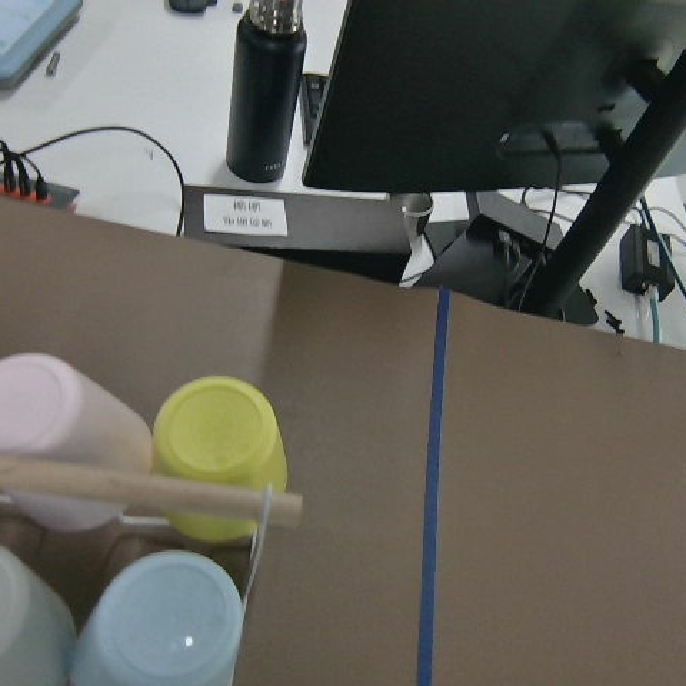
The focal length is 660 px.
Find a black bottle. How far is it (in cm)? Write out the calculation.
Position in the image: (269, 49)
Edge pixels: (232, 86), (298, 92)
Apparent span = √((298 − 232)² + (92 − 86)²) = 66 px
Actual span ≈ 6.7 cm
Distance = focal length × actual span / apparent span = 660 × 6.7 / 66 = 67.0 cm
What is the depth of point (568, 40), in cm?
52.6
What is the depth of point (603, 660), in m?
0.457
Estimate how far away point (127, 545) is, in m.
0.420
